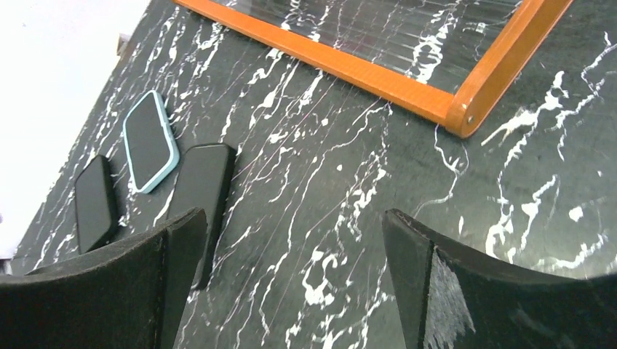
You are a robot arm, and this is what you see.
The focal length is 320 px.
The estimated distance from the surface at (76, 313) to the surface at (109, 217) is forty-one centimetres.
Out of the surface at (20, 26) and the surface at (476, 154), the one further from the camera is the surface at (20, 26).
The real-world distance between the surface at (204, 235) and the surface at (115, 150) is approximately forty-two centimetres.
Relative to the camera, the surface at (255, 289) sits at a depth of twenty-seven centimetres.
The camera sees the surface at (76, 313) at a depth of seven centimetres.
The estimated depth of the surface at (109, 217) from the camera is forty-one centimetres.
